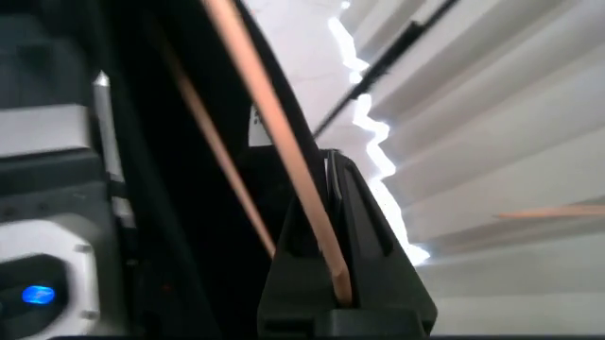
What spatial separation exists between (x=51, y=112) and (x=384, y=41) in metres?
1.37

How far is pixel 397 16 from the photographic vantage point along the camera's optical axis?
133.8 cm

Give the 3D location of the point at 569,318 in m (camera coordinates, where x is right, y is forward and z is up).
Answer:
(0.698, 0.796, -0.393)

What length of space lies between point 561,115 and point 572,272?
41.1 centimetres

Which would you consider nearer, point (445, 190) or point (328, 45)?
point (445, 190)

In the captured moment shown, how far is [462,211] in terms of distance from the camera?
1.08m

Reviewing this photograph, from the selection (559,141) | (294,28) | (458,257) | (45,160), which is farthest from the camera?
(294,28)

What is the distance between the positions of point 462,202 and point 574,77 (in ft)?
1.57

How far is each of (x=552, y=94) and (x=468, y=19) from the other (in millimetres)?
394

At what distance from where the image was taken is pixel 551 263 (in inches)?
32.82

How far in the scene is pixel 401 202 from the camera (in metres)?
1.33

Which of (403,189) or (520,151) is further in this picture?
(403,189)

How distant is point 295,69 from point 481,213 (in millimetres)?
975

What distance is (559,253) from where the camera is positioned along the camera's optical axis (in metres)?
0.82

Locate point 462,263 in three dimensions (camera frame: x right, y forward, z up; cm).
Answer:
(56.5, 107.5, -33.5)

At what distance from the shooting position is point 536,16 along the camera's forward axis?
2.843 ft

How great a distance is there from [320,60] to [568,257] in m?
1.20

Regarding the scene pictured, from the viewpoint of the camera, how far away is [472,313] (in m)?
1.04

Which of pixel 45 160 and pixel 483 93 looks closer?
pixel 45 160

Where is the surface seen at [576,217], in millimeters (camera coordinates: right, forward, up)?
(704, 784, -127)

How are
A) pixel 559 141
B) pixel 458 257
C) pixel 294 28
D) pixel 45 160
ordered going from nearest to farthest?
pixel 45 160, pixel 559 141, pixel 458 257, pixel 294 28

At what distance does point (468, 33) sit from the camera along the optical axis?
3.432 feet

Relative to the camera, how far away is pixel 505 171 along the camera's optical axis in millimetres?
948
